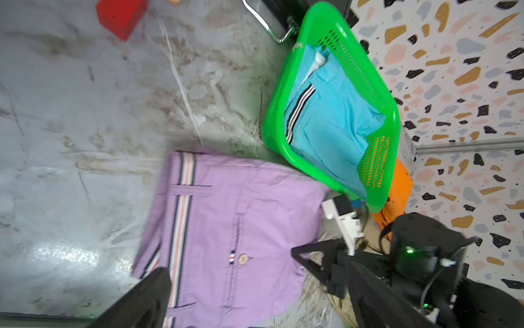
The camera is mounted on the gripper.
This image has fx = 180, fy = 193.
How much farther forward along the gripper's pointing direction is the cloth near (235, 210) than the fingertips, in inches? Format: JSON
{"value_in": 6.1}

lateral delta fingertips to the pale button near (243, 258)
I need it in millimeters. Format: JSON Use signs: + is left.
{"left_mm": 26}

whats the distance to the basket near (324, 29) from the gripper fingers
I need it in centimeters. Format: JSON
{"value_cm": 37.4}

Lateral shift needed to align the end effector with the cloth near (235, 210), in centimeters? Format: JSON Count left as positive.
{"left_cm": 3.6}

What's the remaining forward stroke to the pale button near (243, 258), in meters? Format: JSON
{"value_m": 0.134}

